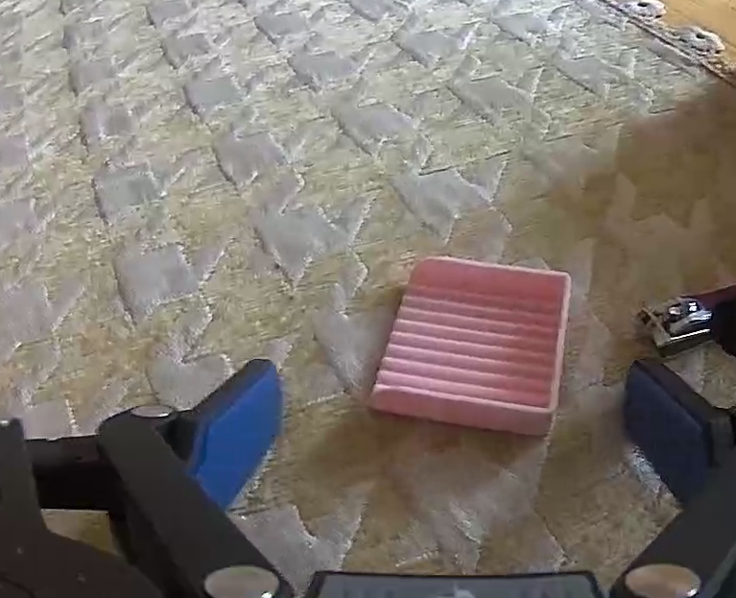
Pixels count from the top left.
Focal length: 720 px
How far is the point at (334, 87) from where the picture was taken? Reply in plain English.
From the lens, the point at (334, 87) is about 25.9 cm away.
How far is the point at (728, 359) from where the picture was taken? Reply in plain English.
From the lens, the point at (728, 359) is about 16.2 cm away.
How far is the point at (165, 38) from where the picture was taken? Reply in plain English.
From the lens, the point at (165, 38) is about 29.8 cm away.
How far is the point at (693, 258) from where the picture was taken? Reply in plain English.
From the lens, the point at (693, 258) is about 18.7 cm away.
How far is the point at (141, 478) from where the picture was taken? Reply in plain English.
From the lens, the point at (141, 478) is about 8.4 cm away.
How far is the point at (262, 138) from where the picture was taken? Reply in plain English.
From the lens, the point at (262, 138) is about 24.0 cm away.
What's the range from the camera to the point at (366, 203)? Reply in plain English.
From the lens, the point at (366, 203) is about 21.3 cm away.
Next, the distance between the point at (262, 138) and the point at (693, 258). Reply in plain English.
Measured in 3D, the distance from the point at (262, 138) to the point at (693, 258) is 14.5 cm.
